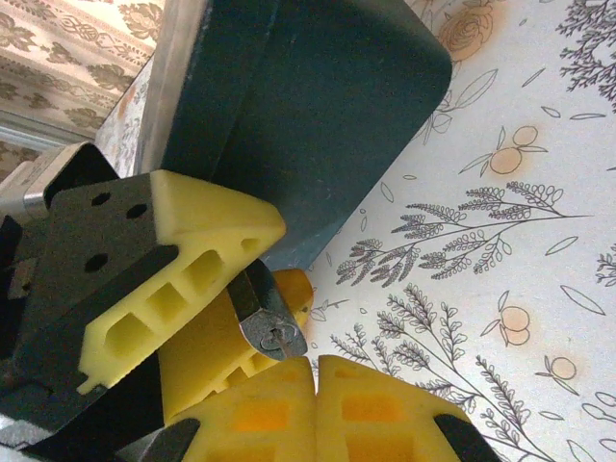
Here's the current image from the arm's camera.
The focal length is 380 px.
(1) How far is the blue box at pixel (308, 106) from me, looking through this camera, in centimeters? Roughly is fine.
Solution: 10cm.
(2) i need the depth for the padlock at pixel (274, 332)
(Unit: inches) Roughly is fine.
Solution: 4in.
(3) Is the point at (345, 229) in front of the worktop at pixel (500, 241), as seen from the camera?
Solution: No.
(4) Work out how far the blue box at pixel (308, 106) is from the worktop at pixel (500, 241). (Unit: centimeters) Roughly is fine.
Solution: 9cm.
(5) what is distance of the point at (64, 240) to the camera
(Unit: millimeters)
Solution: 97mm.
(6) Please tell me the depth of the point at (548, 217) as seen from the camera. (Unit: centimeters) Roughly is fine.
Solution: 13cm.
